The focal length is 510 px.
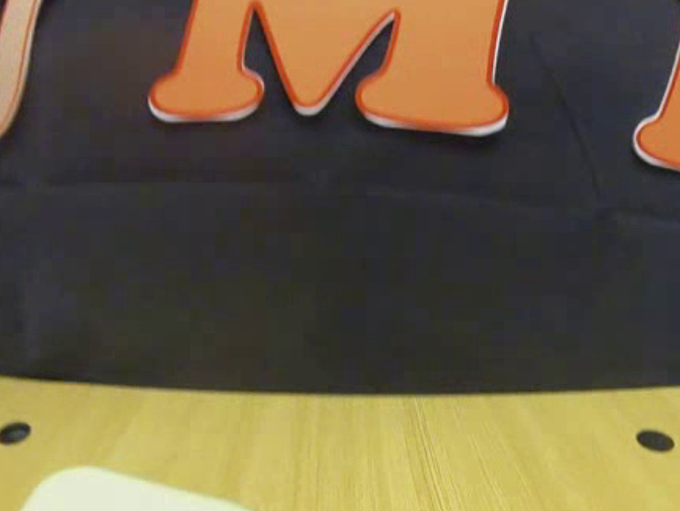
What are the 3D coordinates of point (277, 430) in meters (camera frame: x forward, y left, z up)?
(0.620, 0.092, -0.250)

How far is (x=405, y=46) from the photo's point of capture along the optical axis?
47.8 centimetres

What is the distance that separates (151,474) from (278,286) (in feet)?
0.999

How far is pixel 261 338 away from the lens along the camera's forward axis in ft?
2.155

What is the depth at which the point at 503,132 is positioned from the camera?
1.699 feet

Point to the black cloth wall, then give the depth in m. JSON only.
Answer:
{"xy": [429, 274], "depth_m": 0.605}

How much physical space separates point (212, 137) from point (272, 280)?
20.7 centimetres

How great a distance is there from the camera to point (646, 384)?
66.4 centimetres

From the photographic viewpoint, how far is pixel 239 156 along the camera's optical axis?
0.549 m

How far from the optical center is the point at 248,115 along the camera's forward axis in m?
0.524

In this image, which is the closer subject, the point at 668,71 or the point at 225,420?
the point at 668,71

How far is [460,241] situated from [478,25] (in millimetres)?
284

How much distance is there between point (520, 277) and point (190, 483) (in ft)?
1.626

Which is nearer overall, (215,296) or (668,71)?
(668,71)

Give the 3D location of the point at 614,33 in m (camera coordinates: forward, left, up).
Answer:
(0.454, -0.277, 0.298)

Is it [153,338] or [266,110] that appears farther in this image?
[153,338]

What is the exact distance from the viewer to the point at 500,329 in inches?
24.87

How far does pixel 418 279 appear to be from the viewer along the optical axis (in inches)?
23.93
